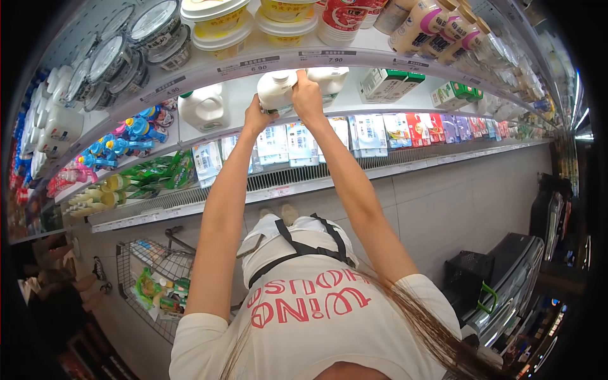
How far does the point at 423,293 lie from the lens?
200 mm

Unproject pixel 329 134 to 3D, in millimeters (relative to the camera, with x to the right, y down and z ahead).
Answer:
(54, -115, 379)

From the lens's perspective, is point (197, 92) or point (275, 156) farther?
point (275, 156)

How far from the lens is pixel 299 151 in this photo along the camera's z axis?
0.807m

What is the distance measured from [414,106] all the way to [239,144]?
65.5 centimetres

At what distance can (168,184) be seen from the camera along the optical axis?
27.22 inches

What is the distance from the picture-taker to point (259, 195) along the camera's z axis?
0.913m

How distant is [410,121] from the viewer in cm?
75.0

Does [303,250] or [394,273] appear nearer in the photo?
[394,273]

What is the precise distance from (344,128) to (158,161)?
87.3cm

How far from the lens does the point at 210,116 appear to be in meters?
0.452

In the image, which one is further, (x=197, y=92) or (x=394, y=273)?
(x=197, y=92)

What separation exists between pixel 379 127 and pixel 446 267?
6.307 ft

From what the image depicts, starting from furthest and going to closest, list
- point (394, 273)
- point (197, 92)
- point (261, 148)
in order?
1. point (261, 148)
2. point (197, 92)
3. point (394, 273)

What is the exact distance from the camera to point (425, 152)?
106.4 cm

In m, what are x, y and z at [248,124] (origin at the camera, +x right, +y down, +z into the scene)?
(-0.131, -0.159, 0.431)

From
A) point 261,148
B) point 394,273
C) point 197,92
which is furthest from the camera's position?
point 261,148

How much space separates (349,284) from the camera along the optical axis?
0.794ft

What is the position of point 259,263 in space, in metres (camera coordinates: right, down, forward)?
(-0.102, 0.167, 0.423)

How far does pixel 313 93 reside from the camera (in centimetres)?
37.1

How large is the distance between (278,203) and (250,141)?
95.7 cm

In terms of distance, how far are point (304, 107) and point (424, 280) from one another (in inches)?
14.99

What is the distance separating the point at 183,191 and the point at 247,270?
2.169 feet
